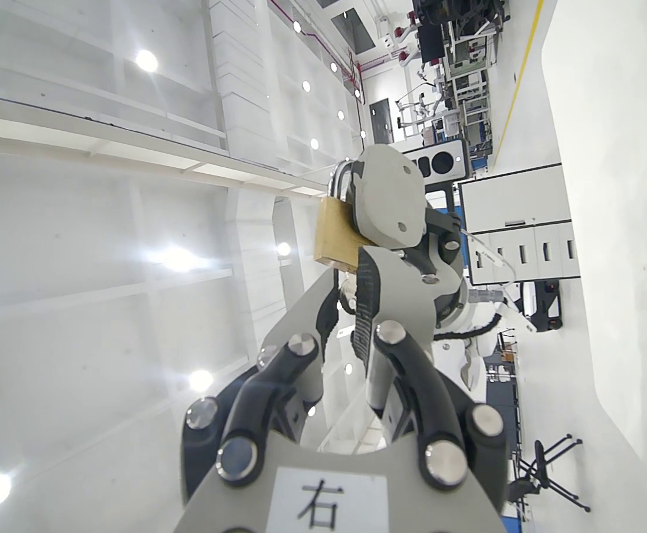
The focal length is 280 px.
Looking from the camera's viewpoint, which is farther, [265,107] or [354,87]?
[354,87]

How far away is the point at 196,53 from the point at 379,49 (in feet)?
13.69

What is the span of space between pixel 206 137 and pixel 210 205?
1035 millimetres

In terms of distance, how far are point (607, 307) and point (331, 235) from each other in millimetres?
462

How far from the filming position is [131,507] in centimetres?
274.7

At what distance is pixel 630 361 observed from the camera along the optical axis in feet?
1.03

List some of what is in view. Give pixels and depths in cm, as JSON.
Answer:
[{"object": "padlock", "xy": [335, 235], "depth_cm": 13.8}]

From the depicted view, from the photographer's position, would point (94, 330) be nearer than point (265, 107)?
Yes

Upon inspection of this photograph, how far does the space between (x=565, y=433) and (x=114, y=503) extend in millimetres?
4885

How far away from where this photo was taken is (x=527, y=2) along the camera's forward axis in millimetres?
2466

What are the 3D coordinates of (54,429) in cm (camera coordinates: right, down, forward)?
(-242.5, 146.9, 236.3)

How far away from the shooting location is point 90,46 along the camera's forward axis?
283.3cm

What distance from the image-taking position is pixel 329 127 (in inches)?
239.84

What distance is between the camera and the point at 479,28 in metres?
3.64

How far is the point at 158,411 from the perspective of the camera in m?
3.09

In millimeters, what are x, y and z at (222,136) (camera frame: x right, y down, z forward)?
(-1448, -1923, 4107)

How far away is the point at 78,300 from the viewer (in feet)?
8.53
